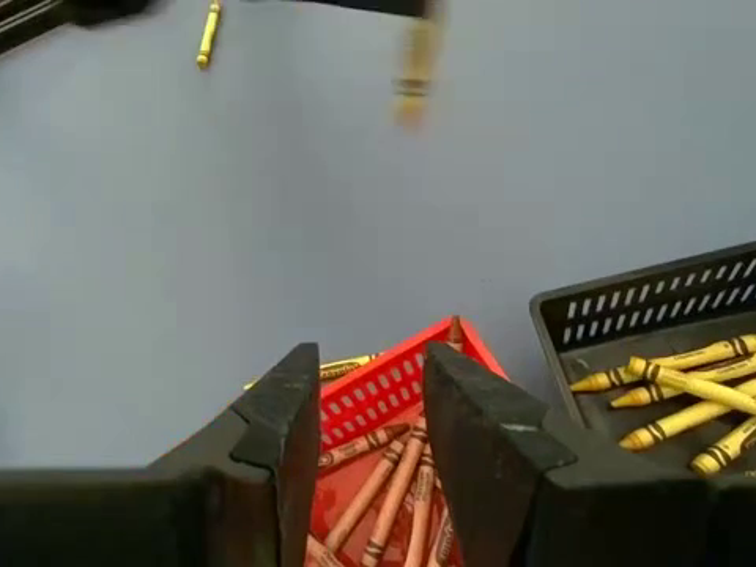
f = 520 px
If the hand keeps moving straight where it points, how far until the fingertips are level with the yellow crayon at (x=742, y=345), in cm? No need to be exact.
Something like 13 cm.

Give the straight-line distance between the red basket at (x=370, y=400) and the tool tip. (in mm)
Close to 161 mm.

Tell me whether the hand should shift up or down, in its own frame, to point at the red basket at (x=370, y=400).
It's down in the gripper's frame.

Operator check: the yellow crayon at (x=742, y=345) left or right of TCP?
Confirmed: right.

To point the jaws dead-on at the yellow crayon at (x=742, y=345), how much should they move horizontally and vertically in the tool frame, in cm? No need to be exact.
It's 19 cm right and 6 cm down.

